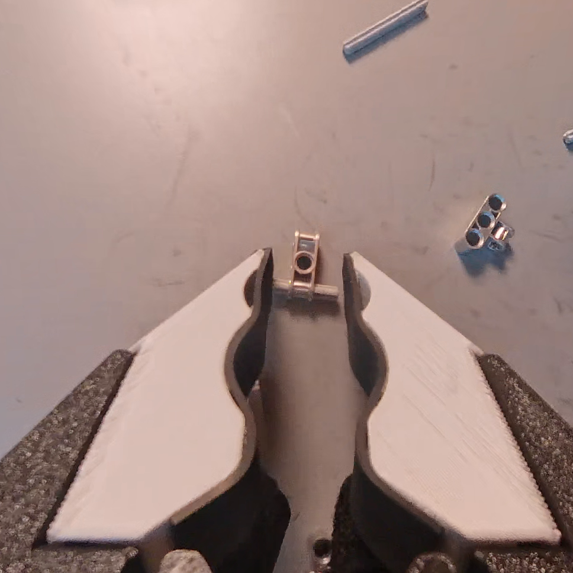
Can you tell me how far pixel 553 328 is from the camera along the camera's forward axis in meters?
0.16

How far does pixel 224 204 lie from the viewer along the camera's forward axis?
0.17 meters

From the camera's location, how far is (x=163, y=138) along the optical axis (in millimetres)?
169

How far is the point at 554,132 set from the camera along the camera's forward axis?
179 millimetres

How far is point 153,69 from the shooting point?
0.17 metres

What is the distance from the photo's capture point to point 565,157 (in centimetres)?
17.7

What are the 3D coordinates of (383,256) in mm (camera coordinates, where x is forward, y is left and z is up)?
(164, -35, 10)

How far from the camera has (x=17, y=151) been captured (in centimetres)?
16.5

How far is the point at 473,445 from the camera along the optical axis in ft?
0.24

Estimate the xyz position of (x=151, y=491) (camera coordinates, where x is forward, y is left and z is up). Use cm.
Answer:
(6.9, 1.9, -3.0)

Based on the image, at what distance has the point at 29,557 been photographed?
0.201 ft

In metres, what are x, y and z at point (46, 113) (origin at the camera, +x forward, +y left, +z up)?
(0.169, 0.079, 0.057)
